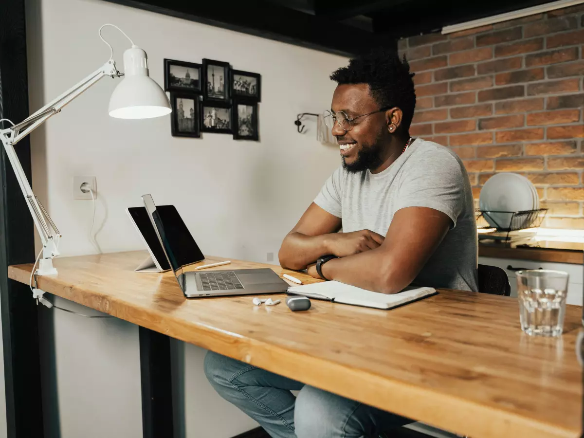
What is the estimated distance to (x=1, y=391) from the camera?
180 cm

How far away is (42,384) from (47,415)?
13cm

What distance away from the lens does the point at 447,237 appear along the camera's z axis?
1.51 m

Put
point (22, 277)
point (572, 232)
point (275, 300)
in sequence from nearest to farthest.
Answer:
1. point (275, 300)
2. point (22, 277)
3. point (572, 232)

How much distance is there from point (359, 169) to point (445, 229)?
44cm

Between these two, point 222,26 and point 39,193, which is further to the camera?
point 222,26

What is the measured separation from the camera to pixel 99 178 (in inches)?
78.5

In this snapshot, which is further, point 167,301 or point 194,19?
point 194,19

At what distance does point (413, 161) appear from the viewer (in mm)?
1526

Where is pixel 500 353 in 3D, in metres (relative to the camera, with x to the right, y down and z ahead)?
(0.33, 0.21, 0.77)

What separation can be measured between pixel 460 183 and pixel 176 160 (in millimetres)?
1311

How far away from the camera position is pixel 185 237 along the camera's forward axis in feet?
6.15

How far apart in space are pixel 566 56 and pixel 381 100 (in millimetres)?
1619

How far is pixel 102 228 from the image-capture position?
2018 millimetres

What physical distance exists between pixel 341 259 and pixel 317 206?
558 millimetres

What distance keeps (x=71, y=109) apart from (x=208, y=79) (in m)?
0.67

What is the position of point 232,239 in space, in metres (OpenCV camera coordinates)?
(-0.30, 0.10, 2.46)

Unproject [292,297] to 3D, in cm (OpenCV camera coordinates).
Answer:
(0, 18, 111)

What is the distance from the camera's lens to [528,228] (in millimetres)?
2631

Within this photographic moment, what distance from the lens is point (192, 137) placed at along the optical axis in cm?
229

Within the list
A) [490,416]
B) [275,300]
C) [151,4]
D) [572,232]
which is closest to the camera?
[490,416]

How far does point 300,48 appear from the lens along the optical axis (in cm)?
278
